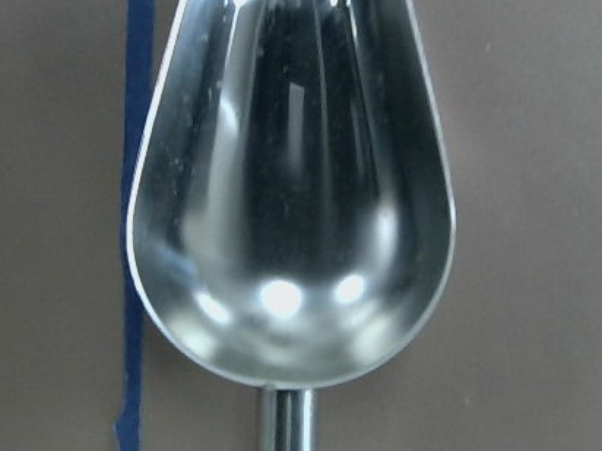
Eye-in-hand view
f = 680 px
How far does the camera sit from the surface at x=53, y=243? A rough figure will do.

25 cm

Straight-line distance, the surface at x=474, y=405 to the surface at x=561, y=235? A rough figure will do.

7 cm

Find the depth of the surface at x=361, y=450. A rough figure will do.

25 cm

